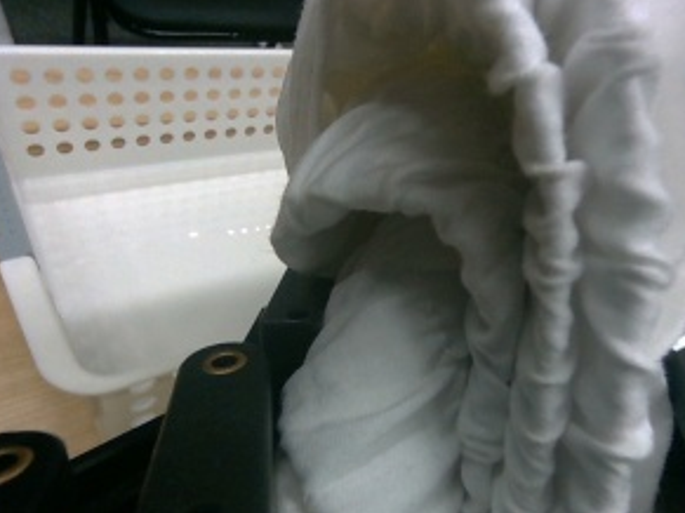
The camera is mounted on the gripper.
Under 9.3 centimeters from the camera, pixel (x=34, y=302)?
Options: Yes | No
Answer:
No
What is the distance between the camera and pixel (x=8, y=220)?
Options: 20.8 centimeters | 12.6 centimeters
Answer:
20.8 centimeters
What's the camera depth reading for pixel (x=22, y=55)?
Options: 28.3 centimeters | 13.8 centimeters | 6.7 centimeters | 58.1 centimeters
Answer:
28.3 centimeters
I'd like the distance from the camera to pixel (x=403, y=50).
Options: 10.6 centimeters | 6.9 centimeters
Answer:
6.9 centimeters
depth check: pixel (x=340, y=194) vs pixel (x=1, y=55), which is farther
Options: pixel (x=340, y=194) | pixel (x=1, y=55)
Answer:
pixel (x=1, y=55)
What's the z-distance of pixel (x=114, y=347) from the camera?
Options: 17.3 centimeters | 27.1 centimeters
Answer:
27.1 centimeters
